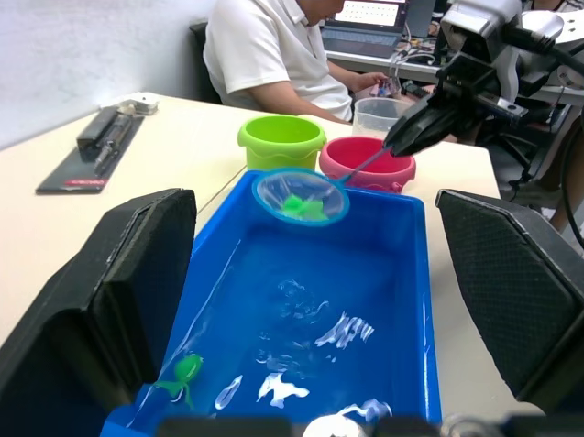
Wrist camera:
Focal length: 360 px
Between the white shirt at x=264, y=46 and the point at x=250, y=157, the one that lies farther from the camera is the white shirt at x=264, y=46.
Relative to the camera, the point at x=38, y=39 is deeper than the point at x=408, y=313 by 15.5 inches.
The point at x=517, y=350 and the white shirt at x=264, y=46 sit about 35.0 inches from each other.
Of the point at x=517, y=350 and the point at x=248, y=343, the one farther from the camera is the point at x=248, y=343.
The distance between the lens and the point at x=94, y=31 is 29.2 inches.
